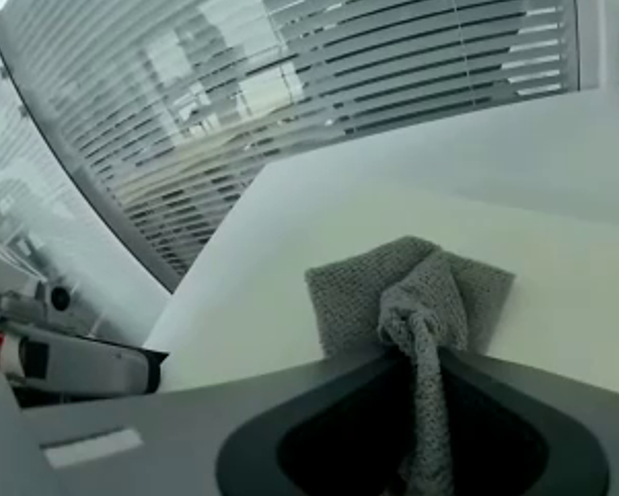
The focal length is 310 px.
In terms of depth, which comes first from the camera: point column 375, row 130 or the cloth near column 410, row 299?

the cloth near column 410, row 299

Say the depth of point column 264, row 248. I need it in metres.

about 0.335 metres

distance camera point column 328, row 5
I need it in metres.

about 0.352 metres

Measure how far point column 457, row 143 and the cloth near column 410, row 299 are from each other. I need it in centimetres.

about 27.9 centimetres

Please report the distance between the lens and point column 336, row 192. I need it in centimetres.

about 35.3 centimetres

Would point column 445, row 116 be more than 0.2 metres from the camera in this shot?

yes

